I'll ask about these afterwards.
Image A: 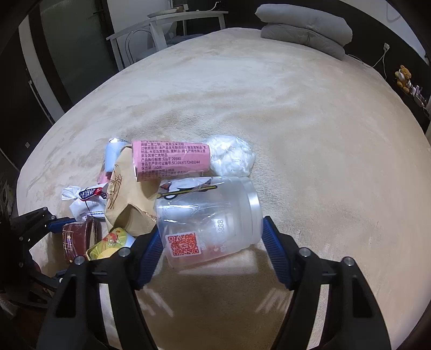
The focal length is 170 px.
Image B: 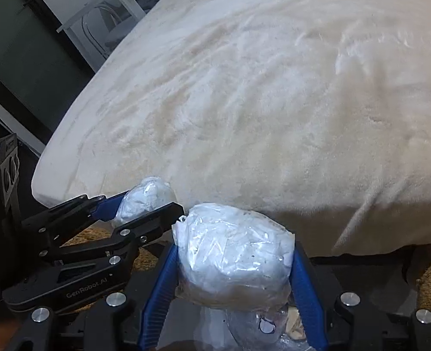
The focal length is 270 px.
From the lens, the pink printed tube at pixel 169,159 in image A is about 0.122 meters away.
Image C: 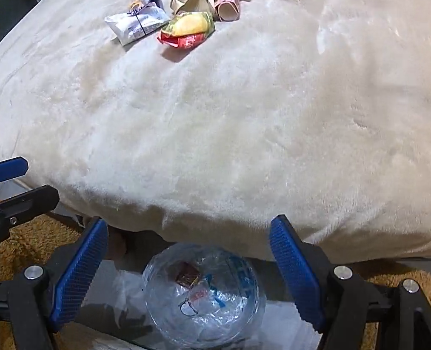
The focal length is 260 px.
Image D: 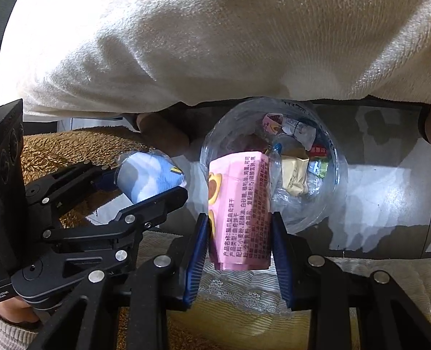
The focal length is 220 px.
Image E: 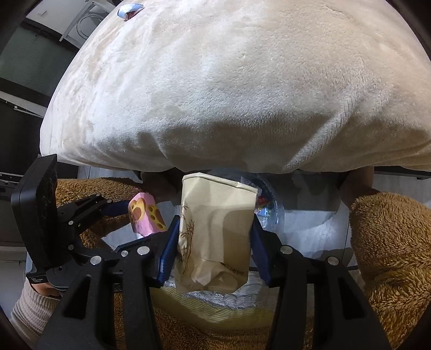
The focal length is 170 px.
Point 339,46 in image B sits 0.350 meters from the camera.
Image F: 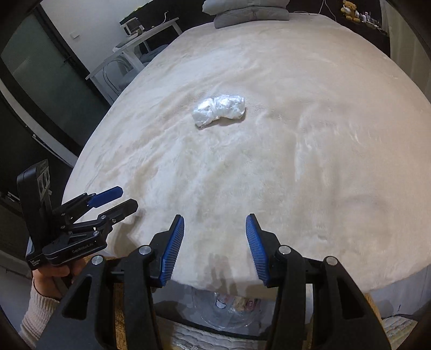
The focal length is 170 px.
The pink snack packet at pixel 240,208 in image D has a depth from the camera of 0.106 meters.
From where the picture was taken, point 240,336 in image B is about 0.522 meters away.
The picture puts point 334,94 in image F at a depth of 0.246 meters.
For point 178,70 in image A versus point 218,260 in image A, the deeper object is point 178,70 in image A.
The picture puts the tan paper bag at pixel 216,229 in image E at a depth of 0.100 meters.
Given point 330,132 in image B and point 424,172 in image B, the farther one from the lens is point 330,132 in image B.
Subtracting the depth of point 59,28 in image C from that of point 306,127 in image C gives -0.142 meters.
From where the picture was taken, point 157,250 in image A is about 0.092 meters away.
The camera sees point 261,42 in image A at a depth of 0.649 meters.
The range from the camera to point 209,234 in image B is 0.111 meters.
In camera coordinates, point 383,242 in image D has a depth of 0.388 meters.
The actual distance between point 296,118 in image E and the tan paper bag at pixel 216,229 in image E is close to 0.093 meters.
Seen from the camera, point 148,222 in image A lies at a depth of 0.129 meters.
